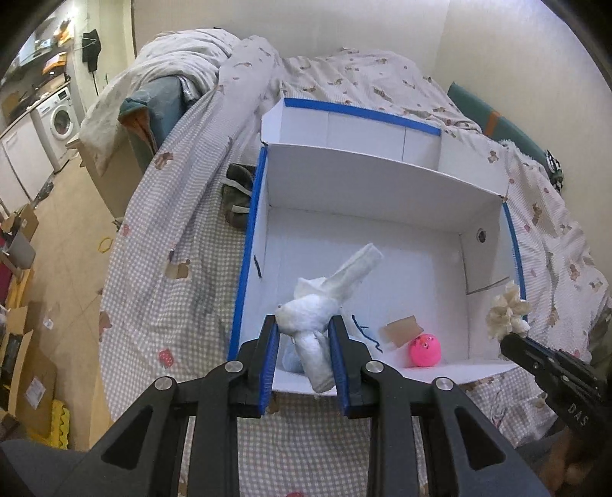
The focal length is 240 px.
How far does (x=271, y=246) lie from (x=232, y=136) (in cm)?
30.9

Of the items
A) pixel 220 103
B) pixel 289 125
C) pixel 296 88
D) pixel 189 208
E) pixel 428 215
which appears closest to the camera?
pixel 428 215

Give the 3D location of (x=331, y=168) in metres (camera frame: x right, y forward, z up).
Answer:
(0.031, 0.249, 0.103)

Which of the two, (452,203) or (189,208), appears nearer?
(452,203)

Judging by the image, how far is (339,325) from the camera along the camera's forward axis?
0.348 feet

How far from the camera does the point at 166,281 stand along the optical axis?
293mm

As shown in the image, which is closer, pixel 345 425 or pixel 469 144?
pixel 345 425

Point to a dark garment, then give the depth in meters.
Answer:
[239, 195], 0.370 meters

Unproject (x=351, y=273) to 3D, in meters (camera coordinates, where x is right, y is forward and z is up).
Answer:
(0.024, 0.116, -0.006)

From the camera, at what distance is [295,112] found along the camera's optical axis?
0.390 meters

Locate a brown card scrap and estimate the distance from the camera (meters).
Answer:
(402, 330), 0.280 meters

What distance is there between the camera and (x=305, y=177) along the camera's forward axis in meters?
0.268

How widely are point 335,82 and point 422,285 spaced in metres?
0.982

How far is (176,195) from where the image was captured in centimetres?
34.6

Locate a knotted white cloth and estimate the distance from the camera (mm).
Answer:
(325, 294), 117 mm

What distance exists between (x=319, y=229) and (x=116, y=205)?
0.870m

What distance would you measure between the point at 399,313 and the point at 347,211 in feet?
0.530

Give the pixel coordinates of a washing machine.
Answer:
(61,115)

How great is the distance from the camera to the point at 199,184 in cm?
37.1

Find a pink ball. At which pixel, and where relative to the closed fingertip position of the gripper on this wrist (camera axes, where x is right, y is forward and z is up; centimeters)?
(424, 350), offset (15.2, 12.3, -7.8)

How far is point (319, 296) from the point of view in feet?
0.384

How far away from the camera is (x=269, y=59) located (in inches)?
29.84
